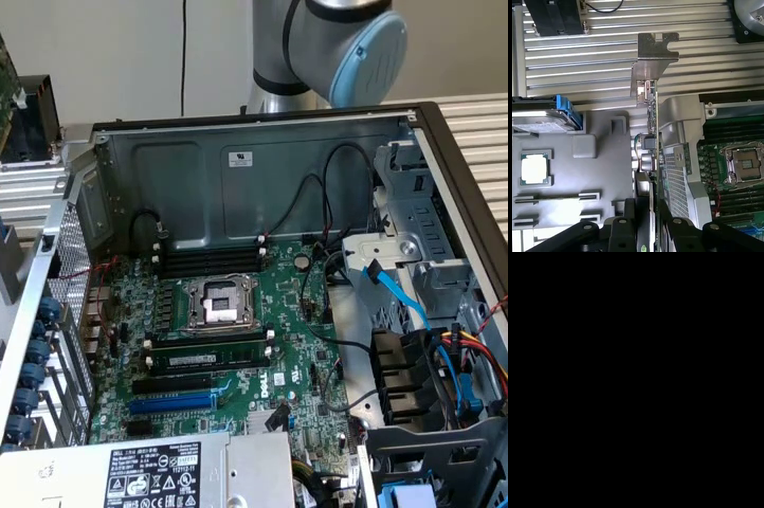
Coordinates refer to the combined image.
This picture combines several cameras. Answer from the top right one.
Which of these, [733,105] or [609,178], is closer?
[733,105]

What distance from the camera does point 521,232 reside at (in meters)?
0.352

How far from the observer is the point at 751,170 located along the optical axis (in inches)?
15.53

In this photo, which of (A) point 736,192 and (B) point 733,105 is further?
(A) point 736,192

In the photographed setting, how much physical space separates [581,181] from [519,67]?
0.256 meters

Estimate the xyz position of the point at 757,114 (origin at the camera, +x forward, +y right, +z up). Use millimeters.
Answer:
(414, 235, 22)

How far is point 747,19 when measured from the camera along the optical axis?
0.453 meters

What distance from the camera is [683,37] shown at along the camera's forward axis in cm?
45.2

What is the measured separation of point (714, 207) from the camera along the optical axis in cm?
36.4

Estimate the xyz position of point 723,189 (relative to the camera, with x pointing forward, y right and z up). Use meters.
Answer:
(0.386, 0.158, -0.118)

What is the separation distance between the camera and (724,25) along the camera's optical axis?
0.471m

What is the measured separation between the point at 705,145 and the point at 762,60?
244mm

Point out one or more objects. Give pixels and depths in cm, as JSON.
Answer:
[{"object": "grey tray", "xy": [599, 173], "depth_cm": 37.7}, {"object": "case wall", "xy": [677, 126], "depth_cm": 25.1}, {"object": "processor", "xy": [533, 170], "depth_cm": 35.2}]

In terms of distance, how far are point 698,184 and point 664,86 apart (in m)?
0.237

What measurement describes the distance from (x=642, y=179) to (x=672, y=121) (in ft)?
0.411

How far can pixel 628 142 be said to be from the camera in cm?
39.4

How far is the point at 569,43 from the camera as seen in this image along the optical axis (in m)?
0.417

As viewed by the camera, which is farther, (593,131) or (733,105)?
(593,131)
